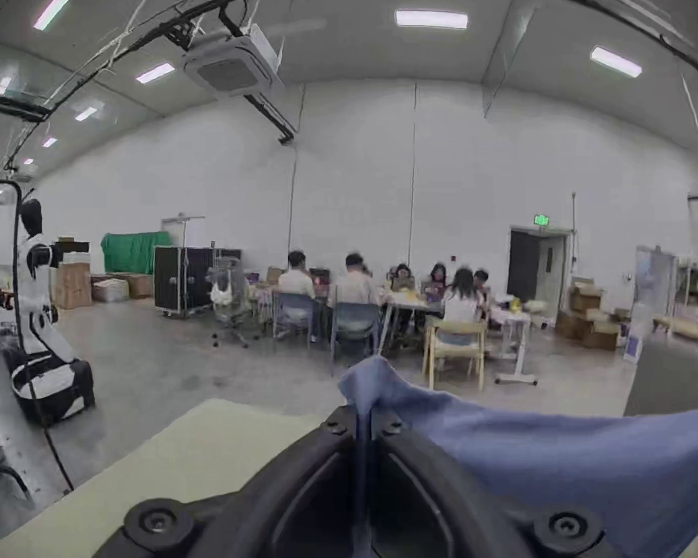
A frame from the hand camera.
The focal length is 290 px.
<question>distance camera the point at (256, 465)
(a) 1.44 metres
(b) 0.83 metres</question>
<answer>b</answer>
<question>Which of the point at (453, 387) or the point at (305, 168) is the shorter distance from the camera?
(a) the point at (453, 387)
(b) the point at (305, 168)</question>
<answer>a</answer>
<question>how about the point at (142, 133), is it farther than 20 metres from the camera
(a) No
(b) Yes</question>
<answer>a</answer>
<question>Tell which is farther away: the point at (431, 336) or the point at (329, 234).
(a) the point at (431, 336)
(b) the point at (329, 234)</question>
<answer>b</answer>
<question>Estimate depth: the point at (549, 369).
(a) 28.61 metres
(b) 3.03 metres
(c) 6.40 metres
(d) 13.54 metres</question>
<answer>b</answer>
<question>what is distance between the point at (453, 387) and the point at (256, 465)
(a) 1.02 metres
(b) 1.55 metres
(c) 2.34 metres</question>
<answer>c</answer>
